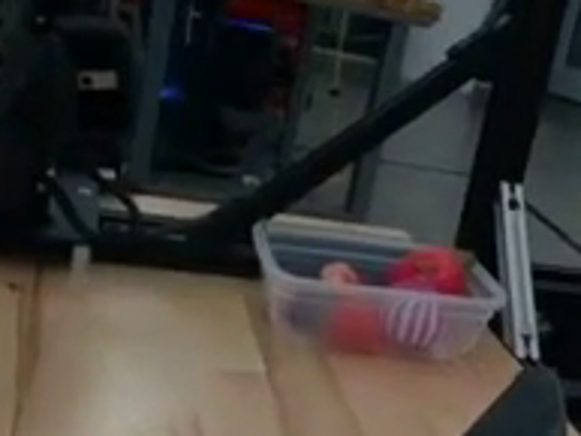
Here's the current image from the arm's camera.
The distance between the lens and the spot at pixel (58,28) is 57.6 centimetres.
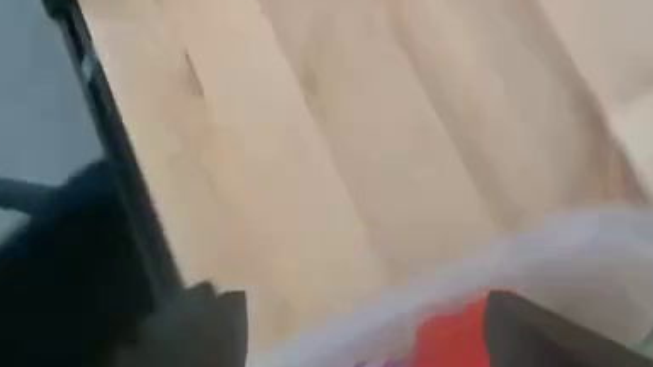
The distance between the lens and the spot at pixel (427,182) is 20.8 centimetres.
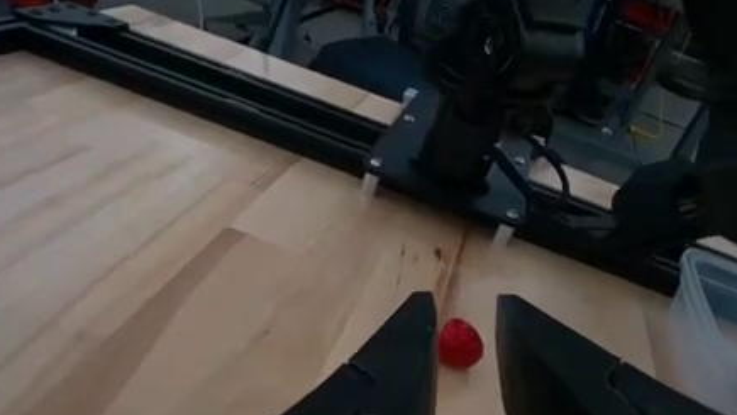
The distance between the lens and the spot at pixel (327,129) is 48.4 centimetres.
